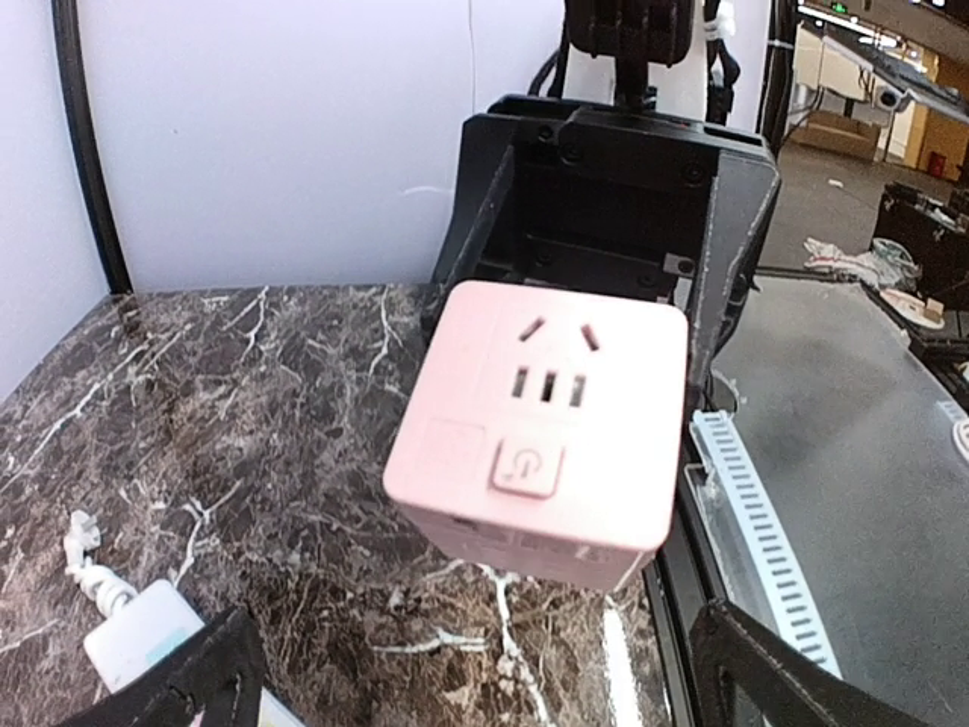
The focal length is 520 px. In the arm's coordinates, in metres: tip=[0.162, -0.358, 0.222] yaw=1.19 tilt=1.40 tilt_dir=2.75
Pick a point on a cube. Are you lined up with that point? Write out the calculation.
Cube: at (538, 430)
Spot straight below the gripper: below the picture
Error right in the picture: about 0.012 m
Error up in the picture: about 0.033 m
Picture right, in the arm's axes = (cos(yaw), sin(yaw)) = (cos(1.19), sin(1.19)) = (0.372, 0.928)
Picture up, in the arm's axes = (-sin(yaw), cos(yaw)) = (-0.928, 0.372)
Move = error right * picture right + error up * picture up = 0.012 * (0.372, 0.928) + 0.033 * (-0.928, 0.372) = (-0.026, 0.023) m
Goal = tip + move = (0.162, -0.358) + (-0.026, 0.023) = (0.136, -0.335) m
Length of the move = sqrt((-0.026)^2 + 0.023^2) = 0.035 m
Lined up (within 0.02 m)? 0.035 >= 0.02, so no
